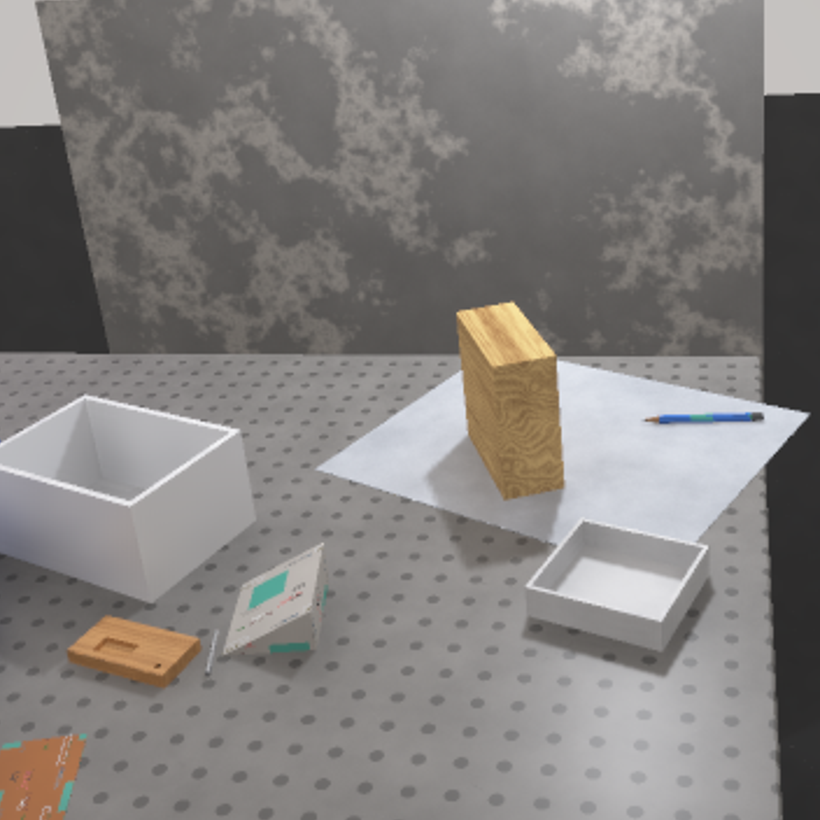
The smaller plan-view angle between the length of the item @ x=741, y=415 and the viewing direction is 79°.
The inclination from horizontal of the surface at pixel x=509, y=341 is 0°.
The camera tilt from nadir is 63°.
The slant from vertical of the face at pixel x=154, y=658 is 89°.
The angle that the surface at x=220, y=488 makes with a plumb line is 0°.
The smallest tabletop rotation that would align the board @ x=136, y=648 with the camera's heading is 60°.
